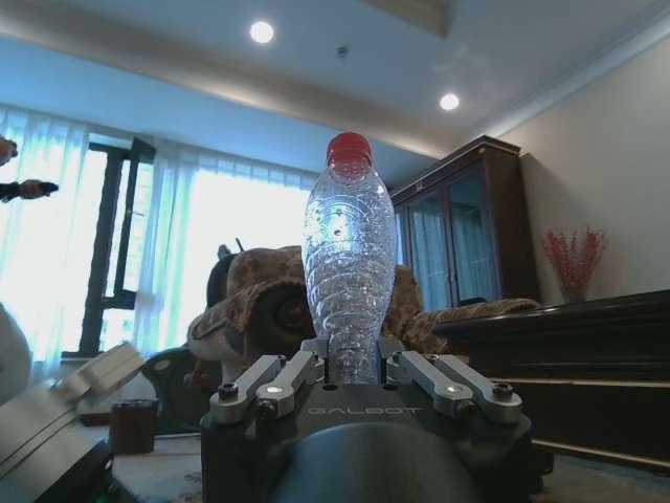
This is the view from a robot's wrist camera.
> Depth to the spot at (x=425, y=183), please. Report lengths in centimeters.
372.2 centimeters
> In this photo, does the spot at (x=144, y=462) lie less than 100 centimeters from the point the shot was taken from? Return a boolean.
false
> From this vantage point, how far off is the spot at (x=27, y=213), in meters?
3.131 meters
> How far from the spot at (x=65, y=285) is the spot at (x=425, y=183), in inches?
122.4 inches
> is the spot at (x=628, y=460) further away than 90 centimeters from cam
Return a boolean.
false
